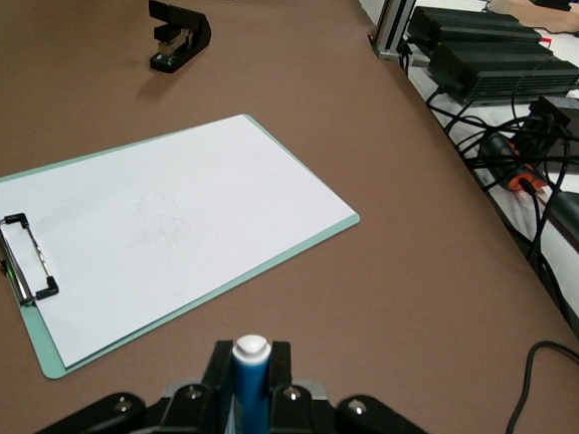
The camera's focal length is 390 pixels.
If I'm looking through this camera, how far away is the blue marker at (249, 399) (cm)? 14.7
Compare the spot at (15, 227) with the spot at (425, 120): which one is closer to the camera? spot at (15, 227)
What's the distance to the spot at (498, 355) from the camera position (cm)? 32.8
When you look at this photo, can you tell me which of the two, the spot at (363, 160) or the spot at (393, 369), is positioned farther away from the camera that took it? spot at (363, 160)
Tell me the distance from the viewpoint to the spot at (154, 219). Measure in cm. 36.3
